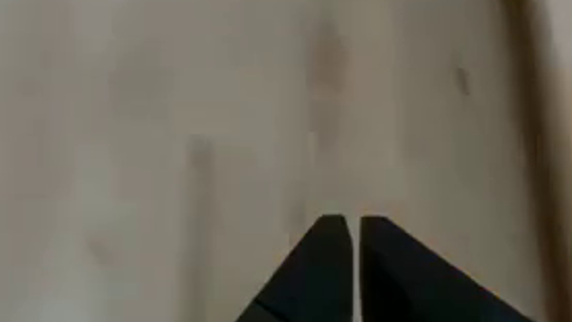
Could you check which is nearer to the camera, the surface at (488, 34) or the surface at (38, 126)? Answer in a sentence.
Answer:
It's the surface at (38, 126).
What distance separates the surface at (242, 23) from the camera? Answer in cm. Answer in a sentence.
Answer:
Its depth is about 30.1 cm.
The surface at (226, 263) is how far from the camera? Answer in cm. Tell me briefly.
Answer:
Around 26.8 cm.
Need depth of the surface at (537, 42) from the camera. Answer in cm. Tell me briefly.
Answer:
Maybe 28.7 cm.
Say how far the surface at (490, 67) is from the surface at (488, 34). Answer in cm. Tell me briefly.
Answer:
1.8 cm
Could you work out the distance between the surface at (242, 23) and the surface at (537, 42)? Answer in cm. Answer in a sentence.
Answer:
It comes to 13.0 cm.
